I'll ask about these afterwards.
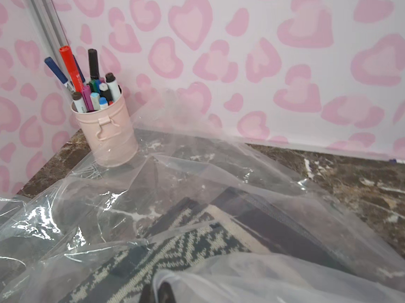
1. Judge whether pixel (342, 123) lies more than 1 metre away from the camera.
no
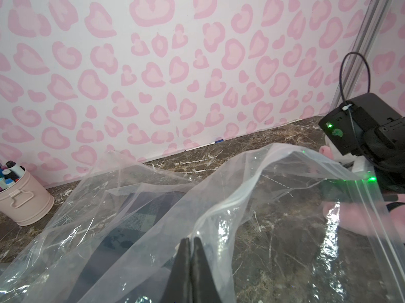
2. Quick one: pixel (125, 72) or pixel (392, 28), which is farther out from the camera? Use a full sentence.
Checking pixel (392, 28) against pixel (125, 72), the farther from the camera turns out to be pixel (392, 28).
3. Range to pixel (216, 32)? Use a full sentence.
The estimated depth of pixel (216, 32) from the camera is 0.443 metres.
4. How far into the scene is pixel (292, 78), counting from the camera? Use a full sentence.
The estimated depth of pixel (292, 78) from the camera is 0.574 metres.
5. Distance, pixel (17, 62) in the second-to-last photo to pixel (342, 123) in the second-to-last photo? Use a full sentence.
Pixel (17, 62) in the second-to-last photo and pixel (342, 123) in the second-to-last photo are 0.591 metres apart.
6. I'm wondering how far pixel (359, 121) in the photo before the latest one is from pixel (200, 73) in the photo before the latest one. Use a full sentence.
Pixel (200, 73) in the photo before the latest one and pixel (359, 121) in the photo before the latest one sit about 0.261 metres from each other.
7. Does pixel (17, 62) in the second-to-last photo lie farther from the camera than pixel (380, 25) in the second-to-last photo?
yes
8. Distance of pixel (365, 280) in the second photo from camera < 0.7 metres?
yes
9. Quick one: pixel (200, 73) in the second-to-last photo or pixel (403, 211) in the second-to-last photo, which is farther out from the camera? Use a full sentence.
Of the pair pixel (403, 211) in the second-to-last photo and pixel (200, 73) in the second-to-last photo, the one farther out is pixel (200, 73) in the second-to-last photo.
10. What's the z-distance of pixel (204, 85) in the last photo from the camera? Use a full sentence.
Looking through the camera, pixel (204, 85) in the last photo is about 0.508 metres away.
